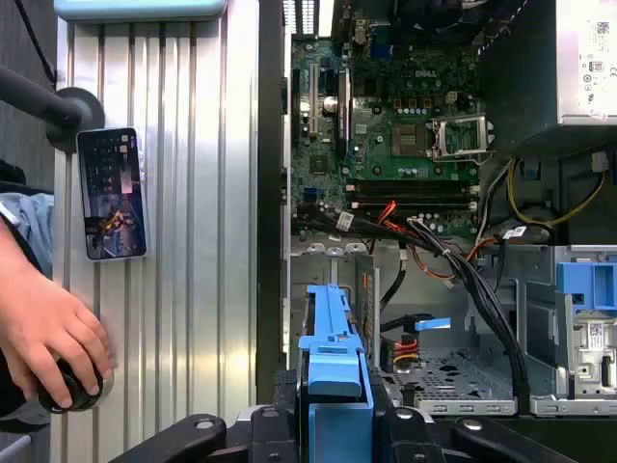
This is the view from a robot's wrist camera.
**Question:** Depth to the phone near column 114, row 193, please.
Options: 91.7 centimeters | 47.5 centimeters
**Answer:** 47.5 centimeters

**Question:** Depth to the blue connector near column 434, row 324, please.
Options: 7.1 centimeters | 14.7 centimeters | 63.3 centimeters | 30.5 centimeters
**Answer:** 30.5 centimeters

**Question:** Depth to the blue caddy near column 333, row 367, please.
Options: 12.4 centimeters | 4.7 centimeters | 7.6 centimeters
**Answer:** 12.4 centimeters

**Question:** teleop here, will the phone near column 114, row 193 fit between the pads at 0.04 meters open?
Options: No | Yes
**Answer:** No

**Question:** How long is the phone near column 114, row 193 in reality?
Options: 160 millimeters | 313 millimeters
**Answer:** 160 millimeters

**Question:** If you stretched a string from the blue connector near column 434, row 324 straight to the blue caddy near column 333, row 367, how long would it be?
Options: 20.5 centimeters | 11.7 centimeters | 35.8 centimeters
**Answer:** 20.5 centimeters

